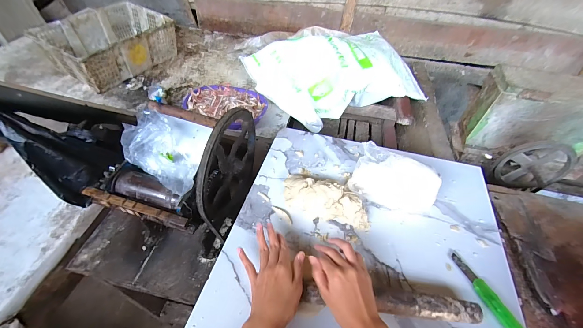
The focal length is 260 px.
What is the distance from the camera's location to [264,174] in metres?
0.592

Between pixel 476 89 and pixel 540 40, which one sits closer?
pixel 476 89

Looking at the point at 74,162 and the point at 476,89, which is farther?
the point at 476,89

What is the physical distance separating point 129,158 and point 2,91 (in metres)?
1.184

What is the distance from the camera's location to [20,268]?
65.5 centimetres

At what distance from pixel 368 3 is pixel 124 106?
124.7cm

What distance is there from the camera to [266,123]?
1.029 m

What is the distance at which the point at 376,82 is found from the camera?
1050mm

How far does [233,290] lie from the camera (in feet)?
1.404

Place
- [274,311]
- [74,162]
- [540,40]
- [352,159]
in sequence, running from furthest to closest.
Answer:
[540,40], [74,162], [352,159], [274,311]

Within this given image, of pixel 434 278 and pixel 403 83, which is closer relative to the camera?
pixel 434 278

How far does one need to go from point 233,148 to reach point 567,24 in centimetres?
175.6

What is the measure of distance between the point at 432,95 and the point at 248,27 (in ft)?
3.453

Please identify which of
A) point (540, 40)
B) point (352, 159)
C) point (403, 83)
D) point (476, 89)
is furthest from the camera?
point (540, 40)

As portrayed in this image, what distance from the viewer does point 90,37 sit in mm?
1221

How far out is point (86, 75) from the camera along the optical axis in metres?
1.000

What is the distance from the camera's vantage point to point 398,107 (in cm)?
101.8

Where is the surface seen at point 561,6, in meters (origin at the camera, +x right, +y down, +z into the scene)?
(1.273, -0.741, 1.248)

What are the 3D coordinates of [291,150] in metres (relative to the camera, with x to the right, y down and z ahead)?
(0.001, -0.032, 0.643)

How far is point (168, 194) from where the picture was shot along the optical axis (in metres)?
0.528

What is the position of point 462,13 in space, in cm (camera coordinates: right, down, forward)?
(85.3, -74.9, 132.2)

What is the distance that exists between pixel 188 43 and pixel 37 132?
0.912 m

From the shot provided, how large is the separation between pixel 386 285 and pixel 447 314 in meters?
0.089
